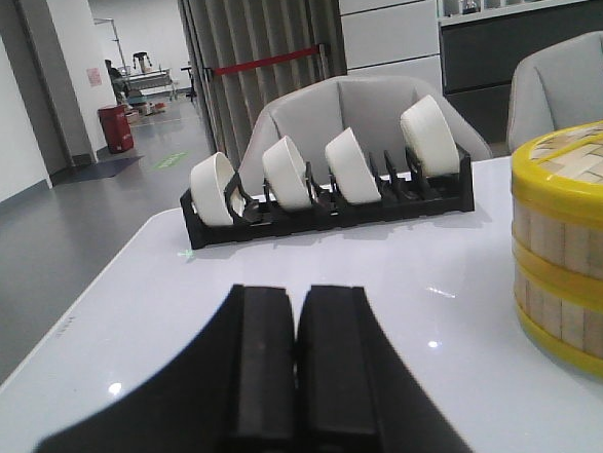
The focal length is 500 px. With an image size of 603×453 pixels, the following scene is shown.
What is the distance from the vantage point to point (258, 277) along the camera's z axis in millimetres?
612

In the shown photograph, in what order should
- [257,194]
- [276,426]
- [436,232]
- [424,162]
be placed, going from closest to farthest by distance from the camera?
[276,426]
[436,232]
[424,162]
[257,194]

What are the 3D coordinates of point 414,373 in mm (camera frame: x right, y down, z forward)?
(90, 116, 407)

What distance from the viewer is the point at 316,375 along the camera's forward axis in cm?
8.3

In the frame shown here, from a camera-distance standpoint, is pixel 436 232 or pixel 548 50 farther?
pixel 548 50

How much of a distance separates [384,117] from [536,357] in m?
0.789

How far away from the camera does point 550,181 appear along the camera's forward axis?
14.09 inches

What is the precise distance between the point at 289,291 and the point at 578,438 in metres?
0.312

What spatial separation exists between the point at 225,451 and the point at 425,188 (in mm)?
684

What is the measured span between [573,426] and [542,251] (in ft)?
0.393

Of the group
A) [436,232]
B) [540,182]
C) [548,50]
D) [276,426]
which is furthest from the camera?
[548,50]

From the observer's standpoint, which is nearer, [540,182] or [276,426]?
[276,426]

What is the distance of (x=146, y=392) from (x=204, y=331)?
0.073 feet

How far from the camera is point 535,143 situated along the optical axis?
45.0 cm

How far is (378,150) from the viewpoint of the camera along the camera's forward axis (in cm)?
109.3

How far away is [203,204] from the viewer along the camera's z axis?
2.329 ft

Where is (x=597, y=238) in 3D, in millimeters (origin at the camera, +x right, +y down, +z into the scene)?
(192, 8, 332)

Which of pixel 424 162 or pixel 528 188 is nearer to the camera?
pixel 528 188

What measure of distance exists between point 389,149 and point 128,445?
106.2cm

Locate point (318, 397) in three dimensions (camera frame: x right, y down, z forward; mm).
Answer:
(3, 26, 79)

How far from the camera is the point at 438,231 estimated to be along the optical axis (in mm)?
648

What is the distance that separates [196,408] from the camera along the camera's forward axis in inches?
2.85

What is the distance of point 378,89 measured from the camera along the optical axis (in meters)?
1.115
